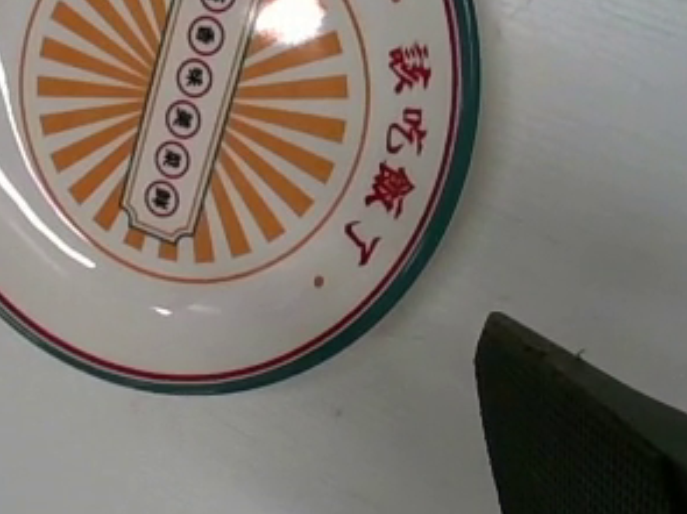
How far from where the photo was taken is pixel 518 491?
0.432 feet

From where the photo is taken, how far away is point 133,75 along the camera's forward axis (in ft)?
0.931

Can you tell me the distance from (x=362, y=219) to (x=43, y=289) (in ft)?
0.368

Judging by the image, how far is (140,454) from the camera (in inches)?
12.99

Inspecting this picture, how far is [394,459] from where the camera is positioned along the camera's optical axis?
0.305 m

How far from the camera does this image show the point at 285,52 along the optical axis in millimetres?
269

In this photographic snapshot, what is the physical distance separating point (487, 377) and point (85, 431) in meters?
0.226

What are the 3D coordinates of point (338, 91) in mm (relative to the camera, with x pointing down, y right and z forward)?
(-48, -2, 266)

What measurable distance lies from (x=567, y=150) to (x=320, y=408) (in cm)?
11.5

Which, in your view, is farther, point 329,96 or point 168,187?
point 168,187

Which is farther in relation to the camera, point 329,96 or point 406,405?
point 406,405

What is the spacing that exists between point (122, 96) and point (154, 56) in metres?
0.018

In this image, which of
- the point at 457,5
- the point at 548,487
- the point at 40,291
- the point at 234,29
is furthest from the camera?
the point at 40,291

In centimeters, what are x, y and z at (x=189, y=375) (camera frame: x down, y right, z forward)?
(3.7, -4.8, 28.3)

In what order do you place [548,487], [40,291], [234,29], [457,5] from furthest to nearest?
[40,291], [234,29], [457,5], [548,487]

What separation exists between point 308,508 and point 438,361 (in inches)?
2.83

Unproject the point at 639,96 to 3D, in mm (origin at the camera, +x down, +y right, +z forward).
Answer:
(-45, 81, 262)

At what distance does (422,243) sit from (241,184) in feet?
0.195

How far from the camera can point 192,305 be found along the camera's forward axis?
11.41 inches

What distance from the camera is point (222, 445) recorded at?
32.0 cm

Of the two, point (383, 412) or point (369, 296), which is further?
point (383, 412)

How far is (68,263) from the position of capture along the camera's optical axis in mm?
299

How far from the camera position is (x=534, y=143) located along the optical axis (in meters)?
0.272
